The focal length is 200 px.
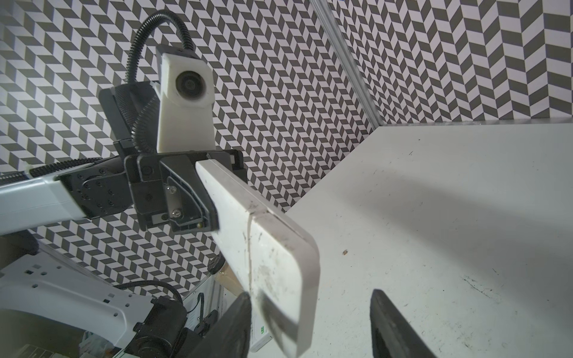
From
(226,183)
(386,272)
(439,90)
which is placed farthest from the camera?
(439,90)

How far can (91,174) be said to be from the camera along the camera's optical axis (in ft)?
0.734

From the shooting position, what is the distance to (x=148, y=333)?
13.53 inches

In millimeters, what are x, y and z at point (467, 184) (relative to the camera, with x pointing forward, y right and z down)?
(321, 257, -8)

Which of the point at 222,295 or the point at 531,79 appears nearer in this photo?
the point at 531,79

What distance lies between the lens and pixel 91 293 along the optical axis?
332mm

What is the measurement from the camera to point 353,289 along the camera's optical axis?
1.065 ft

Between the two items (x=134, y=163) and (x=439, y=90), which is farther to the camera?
(x=439, y=90)

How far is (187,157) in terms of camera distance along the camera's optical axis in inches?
6.80

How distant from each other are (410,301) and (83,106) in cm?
79.4

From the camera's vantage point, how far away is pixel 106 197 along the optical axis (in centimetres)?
23.3

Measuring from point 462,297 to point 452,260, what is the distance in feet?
0.150

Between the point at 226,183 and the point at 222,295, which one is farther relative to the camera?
the point at 222,295

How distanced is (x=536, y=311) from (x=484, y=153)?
0.810 feet

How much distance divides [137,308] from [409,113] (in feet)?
2.530

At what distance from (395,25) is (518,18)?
0.220 m

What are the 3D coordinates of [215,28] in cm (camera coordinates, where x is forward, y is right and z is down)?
(54.5, -25.1, -41.2)

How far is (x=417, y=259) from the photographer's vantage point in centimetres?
29.0

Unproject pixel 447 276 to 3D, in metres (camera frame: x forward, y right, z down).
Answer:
(0.251, 0.176, 0.103)

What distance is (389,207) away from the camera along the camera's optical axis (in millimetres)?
397

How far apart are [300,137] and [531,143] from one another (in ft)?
1.784

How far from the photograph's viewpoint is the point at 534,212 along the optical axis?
237mm

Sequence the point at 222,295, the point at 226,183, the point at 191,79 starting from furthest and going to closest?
1. the point at 222,295
2. the point at 191,79
3. the point at 226,183
